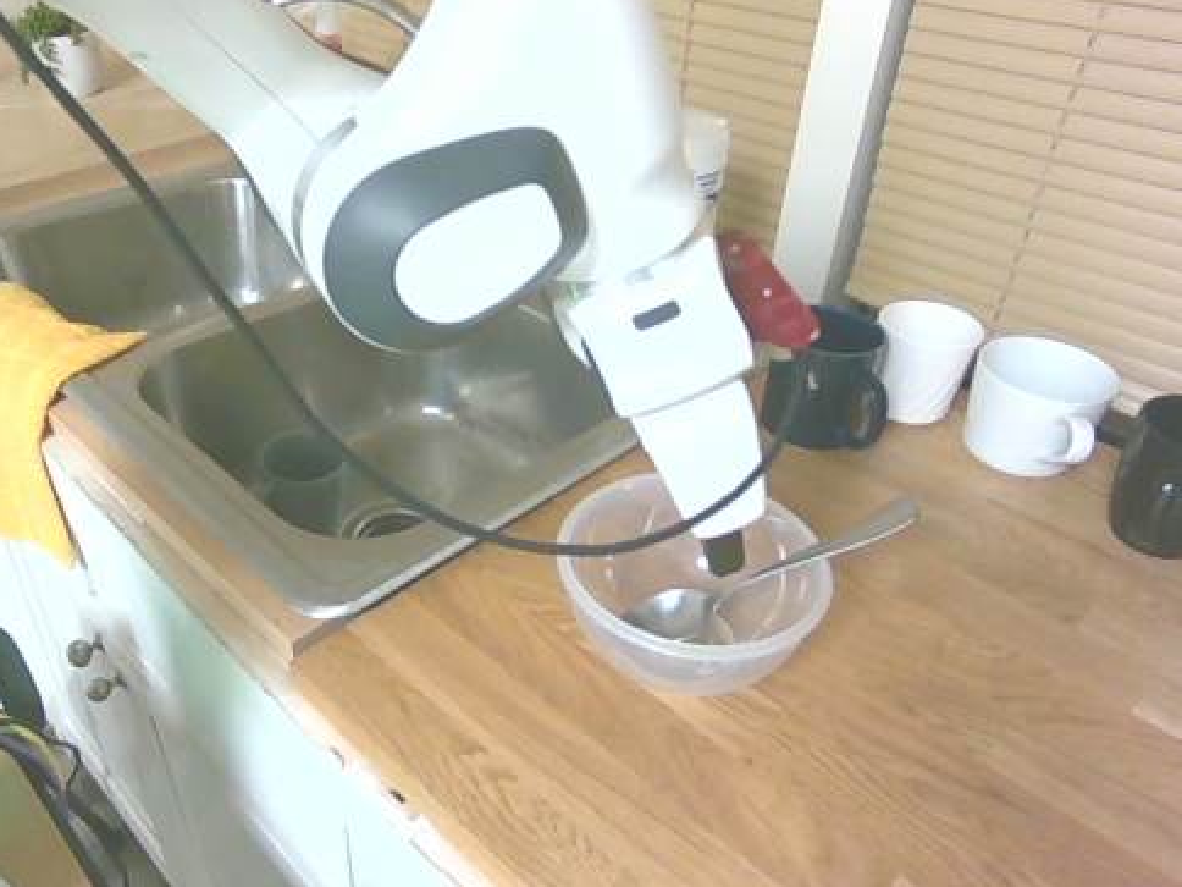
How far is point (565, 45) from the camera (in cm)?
35.7
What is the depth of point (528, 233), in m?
0.37
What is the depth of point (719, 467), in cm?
42.7
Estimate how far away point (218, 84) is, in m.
0.42
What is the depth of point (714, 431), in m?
0.42
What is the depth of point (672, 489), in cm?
43.3
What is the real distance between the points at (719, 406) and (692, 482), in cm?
3.7
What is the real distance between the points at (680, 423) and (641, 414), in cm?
1.8
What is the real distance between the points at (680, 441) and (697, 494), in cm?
3.0
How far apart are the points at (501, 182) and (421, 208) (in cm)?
3.2
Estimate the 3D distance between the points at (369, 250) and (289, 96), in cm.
12.3
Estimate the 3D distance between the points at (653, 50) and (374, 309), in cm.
15.0
